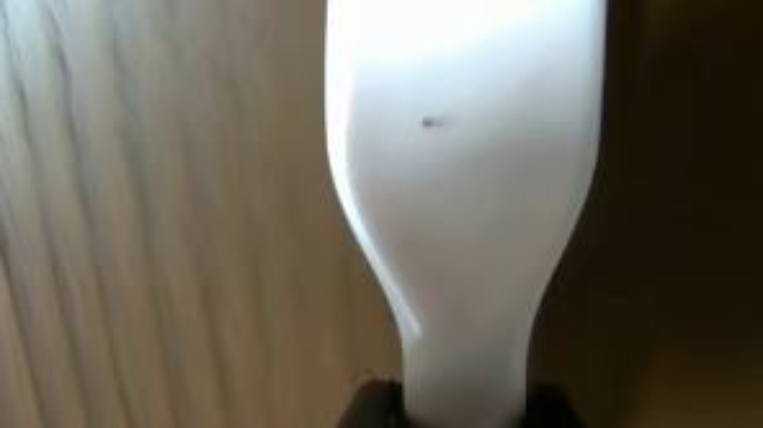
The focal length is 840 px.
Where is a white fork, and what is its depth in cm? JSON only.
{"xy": [462, 78], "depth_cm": 9.5}
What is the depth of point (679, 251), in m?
0.116
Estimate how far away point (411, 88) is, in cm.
9.6
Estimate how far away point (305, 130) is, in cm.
10.4
